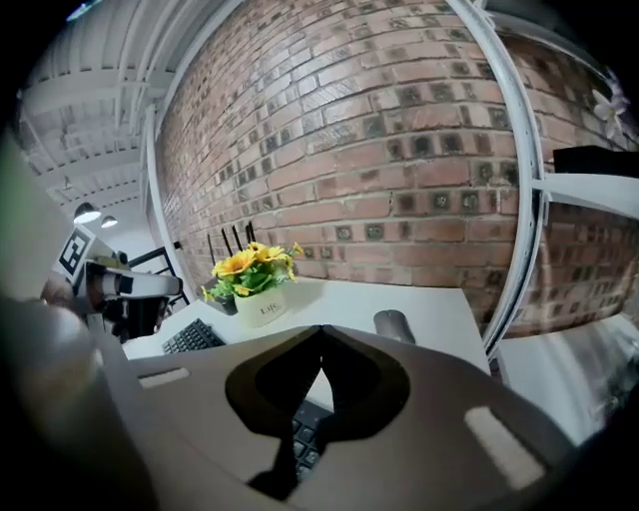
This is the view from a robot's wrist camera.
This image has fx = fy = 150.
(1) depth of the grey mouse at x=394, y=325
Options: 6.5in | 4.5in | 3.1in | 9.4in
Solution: 9.4in
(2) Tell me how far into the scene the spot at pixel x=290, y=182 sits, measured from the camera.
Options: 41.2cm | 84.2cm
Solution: 41.2cm
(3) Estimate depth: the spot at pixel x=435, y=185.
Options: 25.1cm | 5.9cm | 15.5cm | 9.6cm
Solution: 25.1cm
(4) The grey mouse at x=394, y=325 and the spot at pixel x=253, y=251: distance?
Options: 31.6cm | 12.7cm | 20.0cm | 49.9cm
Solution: 31.6cm
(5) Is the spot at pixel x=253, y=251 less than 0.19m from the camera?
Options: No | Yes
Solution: No
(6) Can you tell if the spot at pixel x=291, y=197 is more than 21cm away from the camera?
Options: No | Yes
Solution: Yes
